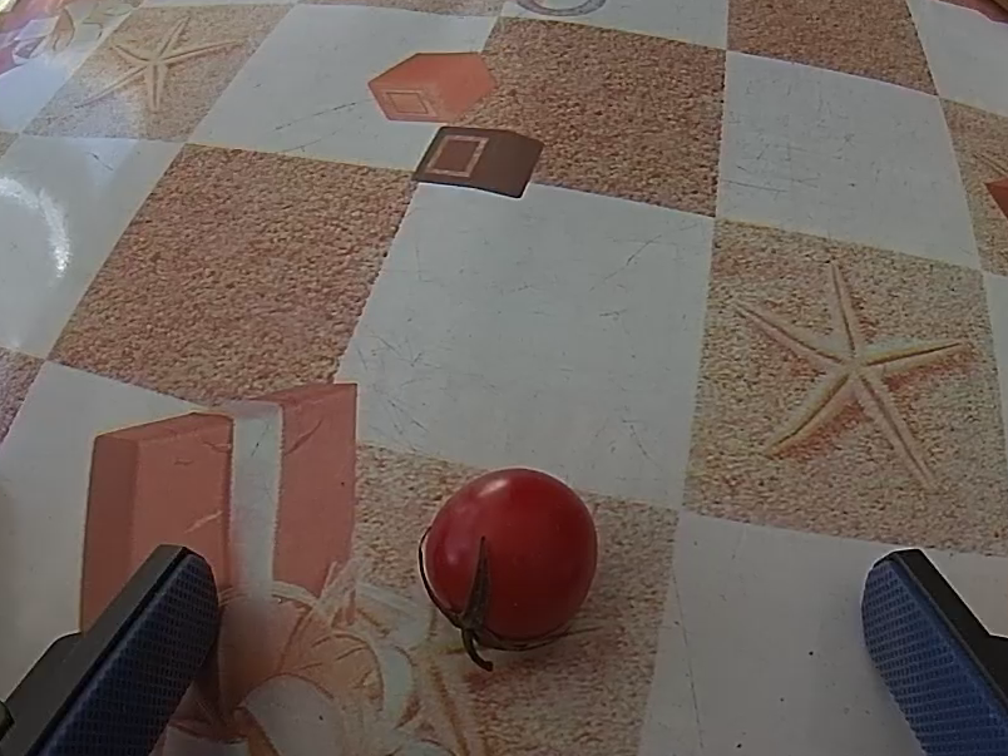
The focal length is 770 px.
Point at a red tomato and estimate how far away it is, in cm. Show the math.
Pixel: (510, 552)
Opposite edges: (439, 608), (587, 509)
Size in pixels = √((587 - 439)² + (608 - 509)²) = 178 px
True size ≈ 2.4 cm
Depth = focal length × true size / size in pixels = 770 × 2.4 / 178 = 10.4 cm
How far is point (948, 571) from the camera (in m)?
0.112
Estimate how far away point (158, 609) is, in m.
0.088
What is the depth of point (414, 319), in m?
0.141
